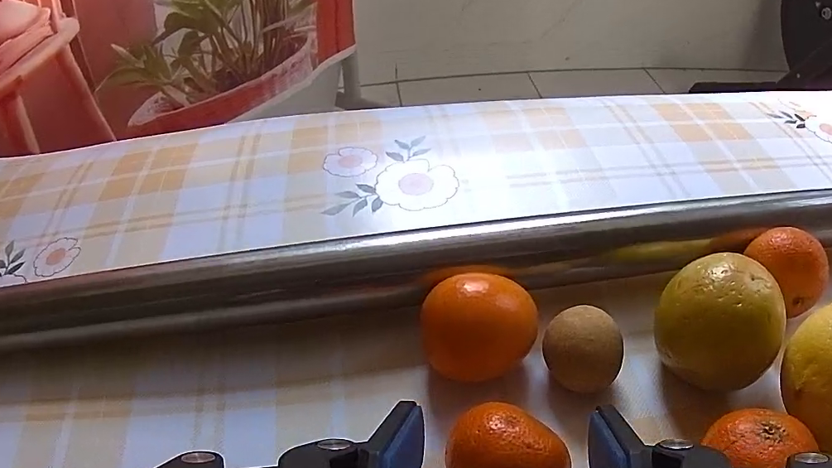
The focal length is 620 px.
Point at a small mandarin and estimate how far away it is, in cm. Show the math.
Location: (508, 460)
Edges: (444, 461), (571, 461)
Apparent span = 571 - 444 = 127 px
Real span ≈ 3.5 cm
Depth = focal length × real span / apparent span = 620 × 3.5 / 127 = 17.1 cm
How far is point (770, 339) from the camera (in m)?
0.189
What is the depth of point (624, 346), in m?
0.223
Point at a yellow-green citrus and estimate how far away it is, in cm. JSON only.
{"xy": [719, 321], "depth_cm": 18.9}
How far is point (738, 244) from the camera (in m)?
0.239
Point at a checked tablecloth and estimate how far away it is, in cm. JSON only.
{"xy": [101, 455], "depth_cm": 17.3}
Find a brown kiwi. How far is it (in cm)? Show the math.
Location: (583, 348)
Edges: (583, 305), (583, 394)
Apparent span = 394 - 305 = 89 px
Real span ≈ 3.0 cm
Depth = focal length × real span / apparent span = 620 × 3.0 / 89 = 20.9 cm
